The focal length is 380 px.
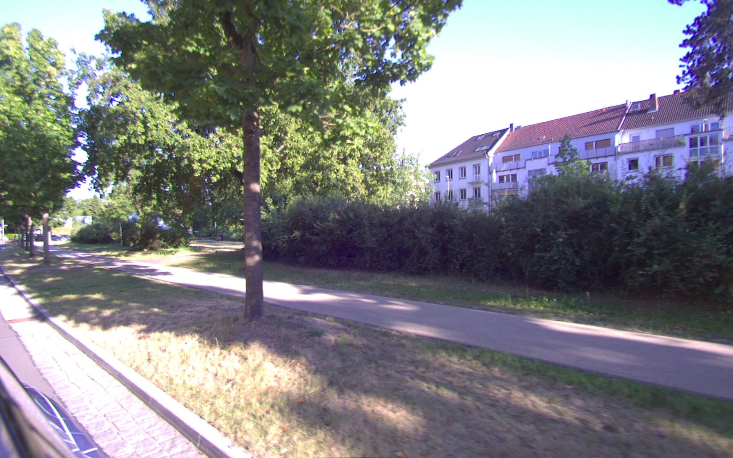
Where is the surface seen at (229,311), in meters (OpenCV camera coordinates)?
(-3.23, 2.00, 9.35)

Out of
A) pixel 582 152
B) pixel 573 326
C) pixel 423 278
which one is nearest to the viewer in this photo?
pixel 573 326

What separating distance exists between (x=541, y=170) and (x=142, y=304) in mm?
49027

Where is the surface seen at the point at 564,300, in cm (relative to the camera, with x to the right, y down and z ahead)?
(376, 131, 704)

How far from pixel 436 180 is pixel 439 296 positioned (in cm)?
5551

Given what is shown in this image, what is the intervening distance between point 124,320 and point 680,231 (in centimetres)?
1146

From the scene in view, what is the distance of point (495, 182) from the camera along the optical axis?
54.1 m

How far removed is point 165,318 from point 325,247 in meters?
4.65

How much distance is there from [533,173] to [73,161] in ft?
159

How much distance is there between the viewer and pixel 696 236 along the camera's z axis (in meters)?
5.86

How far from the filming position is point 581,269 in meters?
6.87

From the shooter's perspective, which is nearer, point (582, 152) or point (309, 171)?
point (309, 171)

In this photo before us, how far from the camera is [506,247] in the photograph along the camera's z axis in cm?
855

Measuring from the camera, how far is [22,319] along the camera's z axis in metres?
10.2

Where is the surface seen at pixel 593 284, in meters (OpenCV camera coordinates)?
(4.04, 0.96, 6.62)

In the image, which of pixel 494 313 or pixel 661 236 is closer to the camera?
pixel 661 236

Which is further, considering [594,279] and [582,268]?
[594,279]

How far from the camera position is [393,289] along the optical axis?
10.1 metres

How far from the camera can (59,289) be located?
50.3ft

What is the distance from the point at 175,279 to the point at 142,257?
26.2 feet

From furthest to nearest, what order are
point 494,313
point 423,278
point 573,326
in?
1. point 423,278
2. point 494,313
3. point 573,326

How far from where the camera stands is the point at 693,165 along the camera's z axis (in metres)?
37.7

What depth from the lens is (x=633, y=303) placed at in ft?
23.6
